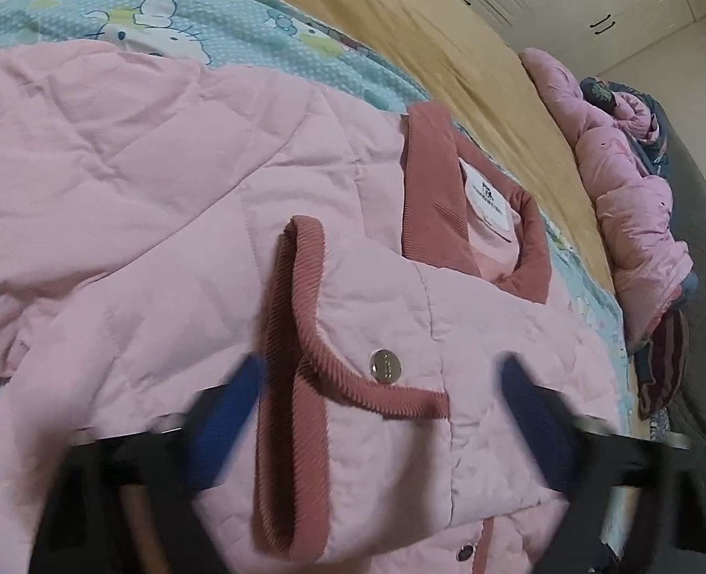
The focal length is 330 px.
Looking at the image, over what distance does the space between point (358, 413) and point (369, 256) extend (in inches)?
2.76

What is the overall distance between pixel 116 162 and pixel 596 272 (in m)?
0.807

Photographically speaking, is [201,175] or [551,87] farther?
[551,87]

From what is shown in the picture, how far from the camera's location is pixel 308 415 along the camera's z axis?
4.46 inches

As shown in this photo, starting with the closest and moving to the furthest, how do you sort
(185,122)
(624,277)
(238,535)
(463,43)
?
(238,535), (185,122), (463,43), (624,277)

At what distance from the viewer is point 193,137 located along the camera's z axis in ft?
0.440

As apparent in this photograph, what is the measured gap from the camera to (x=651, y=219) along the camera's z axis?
0.610 meters

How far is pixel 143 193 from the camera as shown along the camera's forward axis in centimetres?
11.5

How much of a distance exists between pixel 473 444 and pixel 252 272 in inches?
5.18

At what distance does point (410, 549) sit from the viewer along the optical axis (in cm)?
14.2

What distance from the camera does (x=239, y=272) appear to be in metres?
0.137

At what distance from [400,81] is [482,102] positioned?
24.6cm

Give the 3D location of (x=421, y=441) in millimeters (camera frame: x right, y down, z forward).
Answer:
(29, 68, 130)

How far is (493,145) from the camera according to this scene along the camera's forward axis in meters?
0.409

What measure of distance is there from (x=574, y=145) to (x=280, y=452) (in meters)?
1.333

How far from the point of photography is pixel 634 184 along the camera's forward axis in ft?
2.202

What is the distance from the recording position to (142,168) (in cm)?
11.6

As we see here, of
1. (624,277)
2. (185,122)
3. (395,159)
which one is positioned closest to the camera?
(185,122)

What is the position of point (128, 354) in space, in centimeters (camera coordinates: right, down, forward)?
(-8.2, 2.5, 9.8)

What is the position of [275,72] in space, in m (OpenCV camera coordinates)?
(-0.054, -0.139, 0.179)

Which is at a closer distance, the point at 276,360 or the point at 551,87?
the point at 276,360

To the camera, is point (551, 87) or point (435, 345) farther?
point (551, 87)

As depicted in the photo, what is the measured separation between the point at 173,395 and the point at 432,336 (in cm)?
11.5
